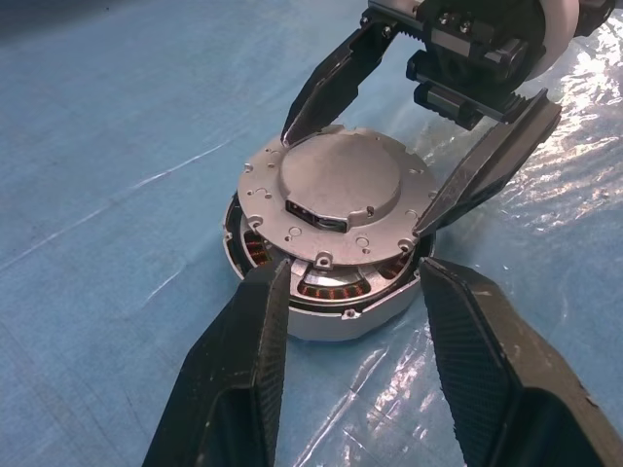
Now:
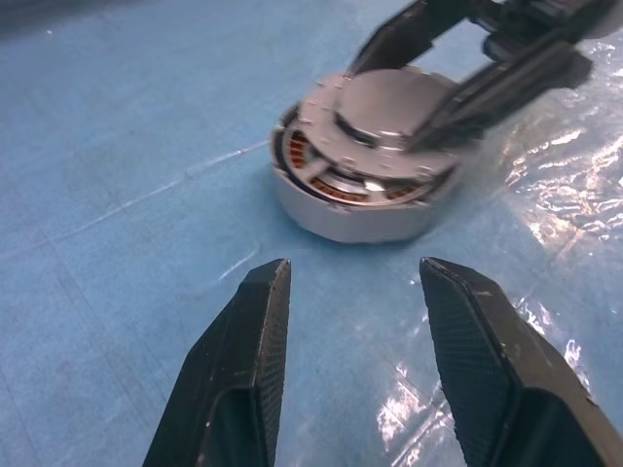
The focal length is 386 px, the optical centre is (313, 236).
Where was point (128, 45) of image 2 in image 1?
[47, 75]
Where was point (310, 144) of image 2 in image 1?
moved
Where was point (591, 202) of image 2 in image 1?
hidden
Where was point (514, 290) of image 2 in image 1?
hidden
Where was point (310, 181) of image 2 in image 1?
moved
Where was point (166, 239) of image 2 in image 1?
[93, 267]
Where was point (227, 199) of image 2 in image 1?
[152, 221]
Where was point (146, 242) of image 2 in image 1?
[73, 272]
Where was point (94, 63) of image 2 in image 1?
[11, 96]
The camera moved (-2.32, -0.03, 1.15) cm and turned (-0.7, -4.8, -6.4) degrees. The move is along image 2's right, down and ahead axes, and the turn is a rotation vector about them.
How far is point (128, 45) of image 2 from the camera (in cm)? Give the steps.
Same point in image 1: (47, 75)
Lens distortion: too large to triangulate
Depth by eye ≈ 31.4 cm
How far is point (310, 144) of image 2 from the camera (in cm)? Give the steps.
Same point in image 1: it moved, so can't triangulate
Depth by eye ≈ 18.2 cm
